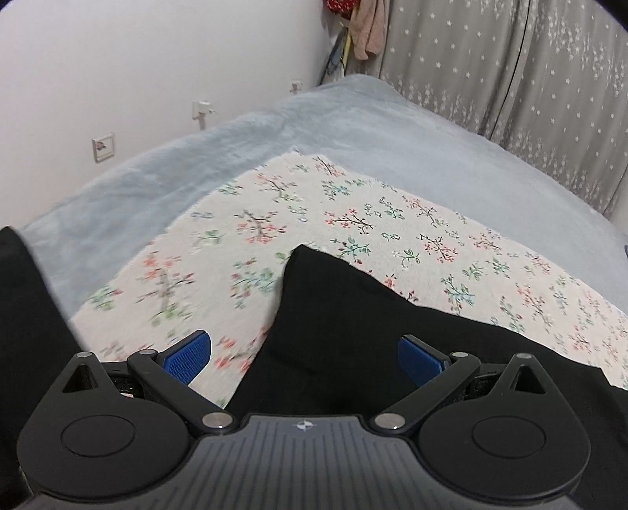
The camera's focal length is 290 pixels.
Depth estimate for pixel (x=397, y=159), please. 49.7 cm
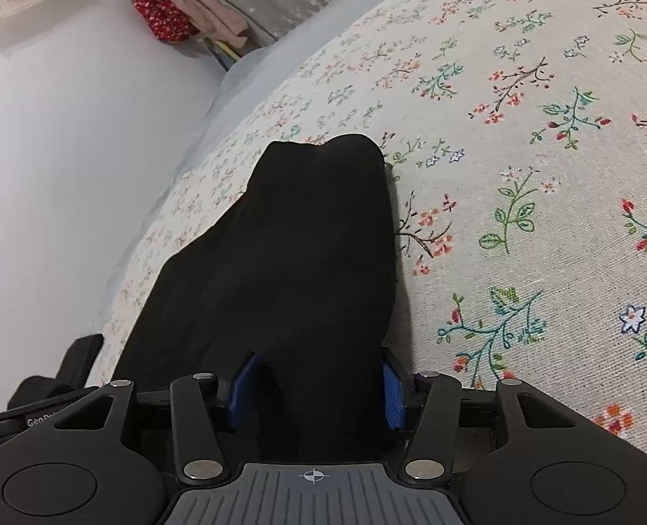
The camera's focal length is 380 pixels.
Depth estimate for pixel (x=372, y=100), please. 30.3 cm
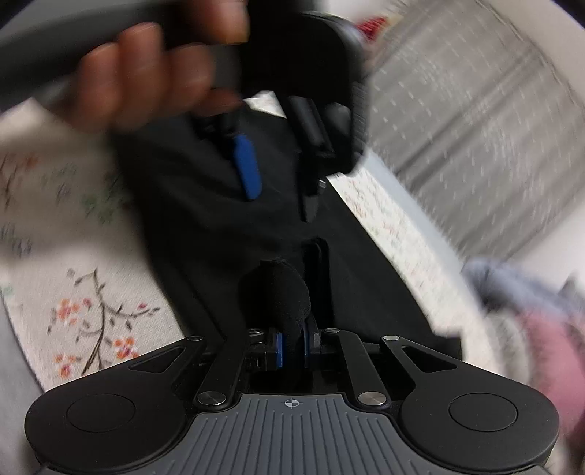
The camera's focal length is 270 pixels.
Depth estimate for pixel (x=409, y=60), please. 179.7 cm
